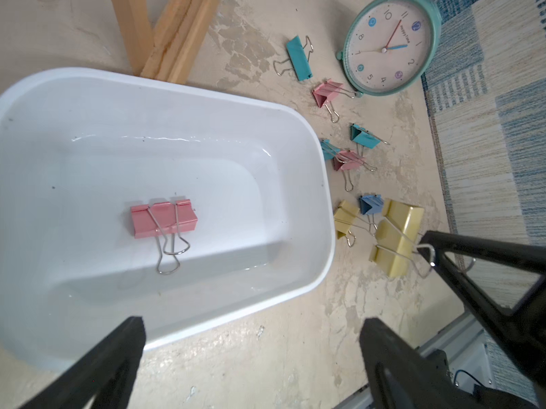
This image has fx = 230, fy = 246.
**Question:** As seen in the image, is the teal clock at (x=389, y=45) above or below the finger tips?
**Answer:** above

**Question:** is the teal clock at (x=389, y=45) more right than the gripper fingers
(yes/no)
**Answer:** yes

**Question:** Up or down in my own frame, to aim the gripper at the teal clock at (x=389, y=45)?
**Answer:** up

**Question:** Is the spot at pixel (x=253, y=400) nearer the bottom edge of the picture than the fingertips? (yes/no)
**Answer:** yes

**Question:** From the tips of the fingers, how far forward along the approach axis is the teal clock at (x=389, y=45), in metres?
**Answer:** 0.329 metres

